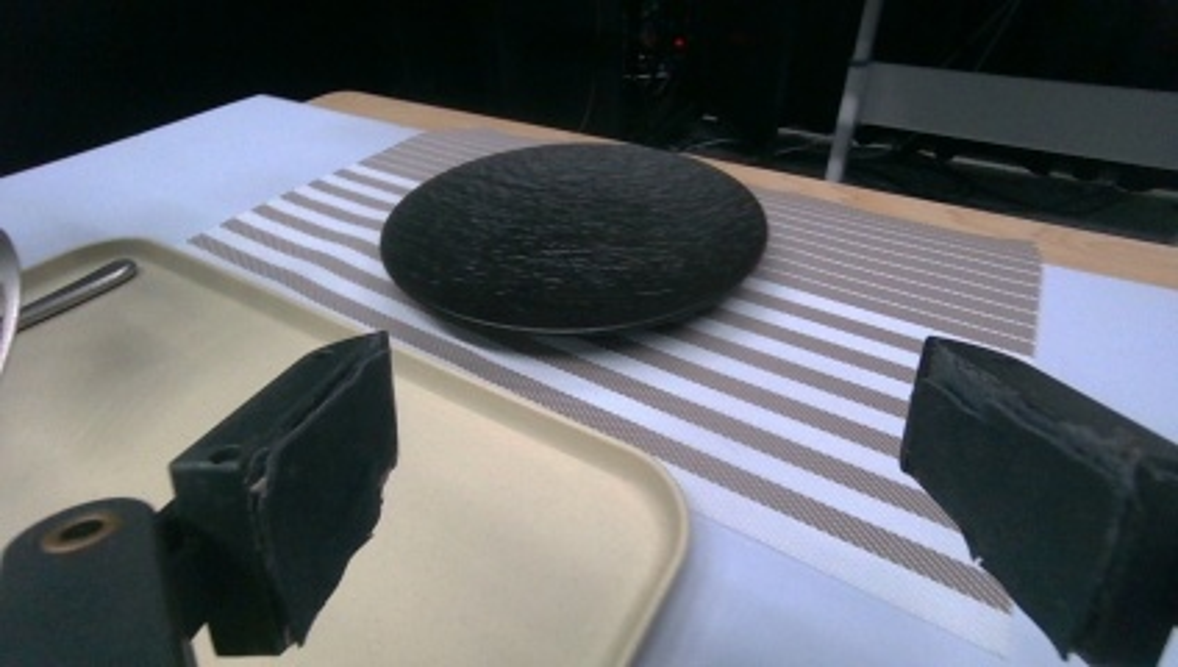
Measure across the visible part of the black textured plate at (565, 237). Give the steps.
True size ≈ 20.1 cm
Edge pixels: (382, 239), (765, 239)
Size in pixels = 765 - 382 = 383 px
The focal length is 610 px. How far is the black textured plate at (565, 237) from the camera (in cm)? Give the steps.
Distance = focal length * true size / size in pixels = 610 * 20.1 / 383 = 32.0 cm
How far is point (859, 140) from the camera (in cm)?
188.8
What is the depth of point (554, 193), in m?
0.384
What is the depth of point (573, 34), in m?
1.456
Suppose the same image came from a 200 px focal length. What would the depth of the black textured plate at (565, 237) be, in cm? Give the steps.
Distance = focal length * true size / size in pixels = 200 * 20.1 / 383 = 10.5 cm
